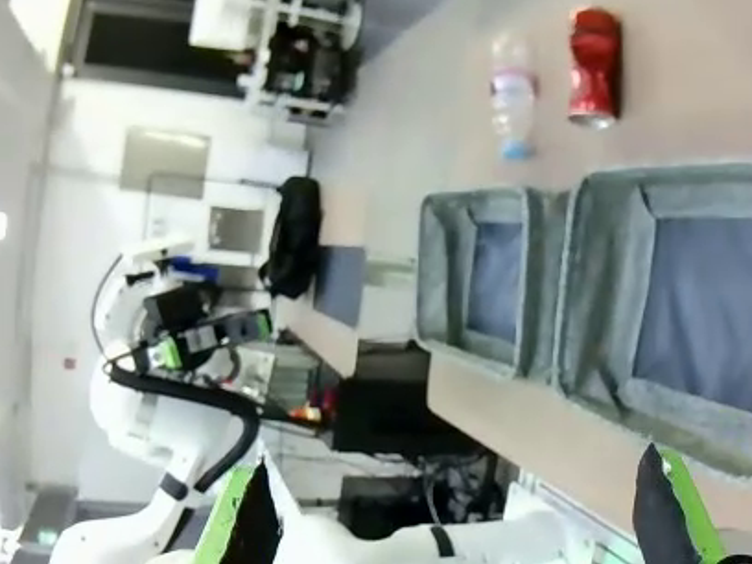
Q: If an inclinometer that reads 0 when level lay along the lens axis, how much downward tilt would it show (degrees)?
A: 19
